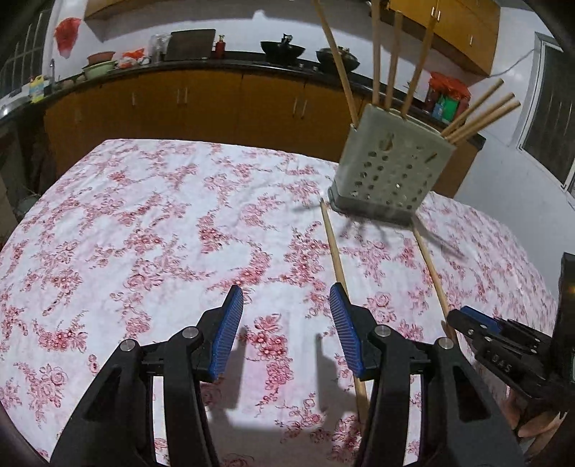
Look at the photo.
Operator: Please tell me the depth of the point at [380, 176] as seen from the camera. Report lengths in cm. Answer in JSON.
Robot: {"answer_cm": 24.6}
Operator: How much is the distance from the point at [464, 314] to the point at [380, 176] in cm? Answer in JSON.
Robot: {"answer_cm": 18.5}
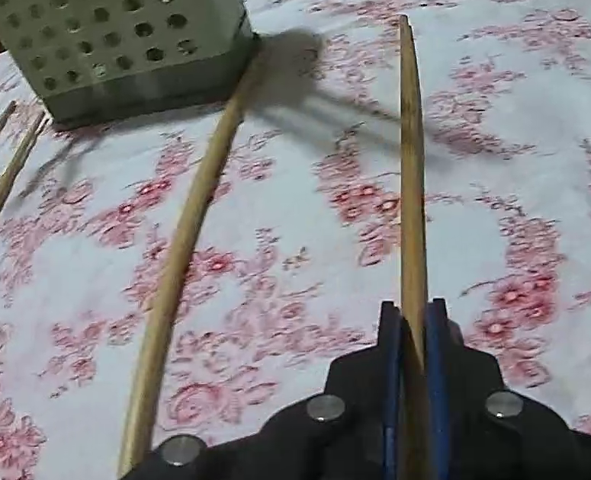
Operator: Please tell me the depth of the point at [555, 209] as seen from the camera. Report lengths in cm. Answer in JSON.
Robot: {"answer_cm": 13.8}
Operator: How much is the distance from the point at [82, 436] to the point at [55, 40] in cm? Answer in JSON.
Robot: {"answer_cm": 17.8}
